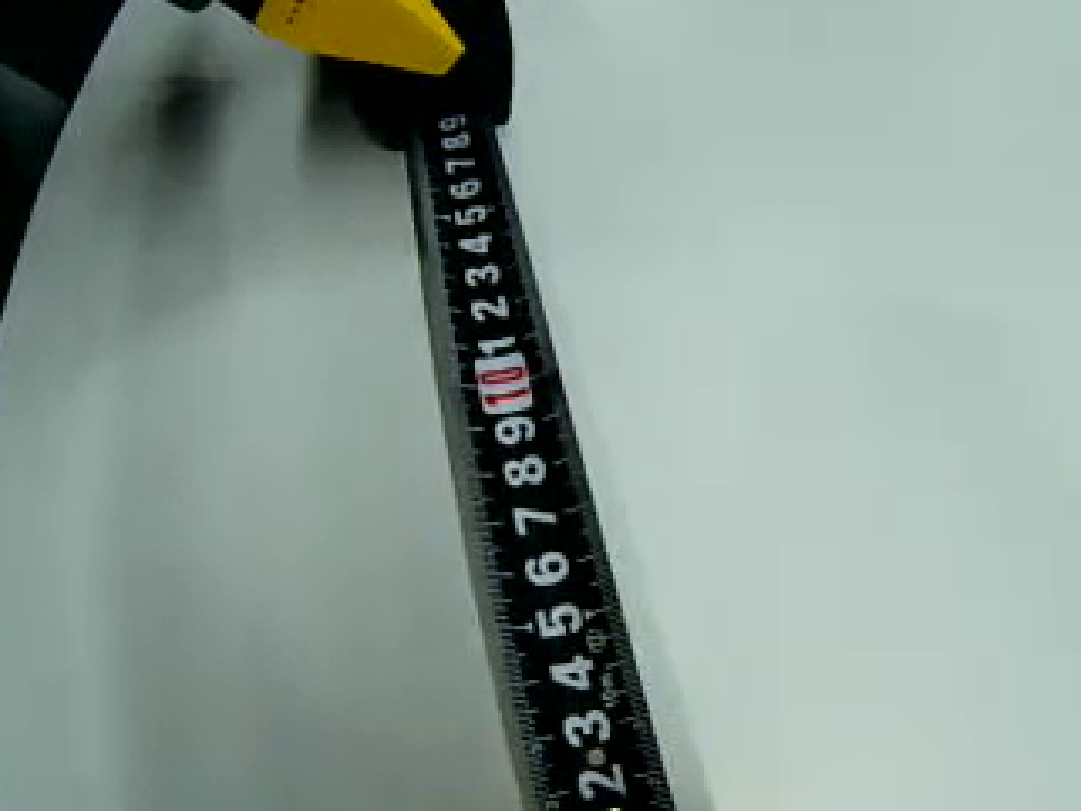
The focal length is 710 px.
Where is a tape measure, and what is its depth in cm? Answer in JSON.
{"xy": [543, 587], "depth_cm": 11.9}
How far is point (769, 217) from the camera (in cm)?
17.2
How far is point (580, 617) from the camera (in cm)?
11.7
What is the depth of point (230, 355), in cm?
16.0
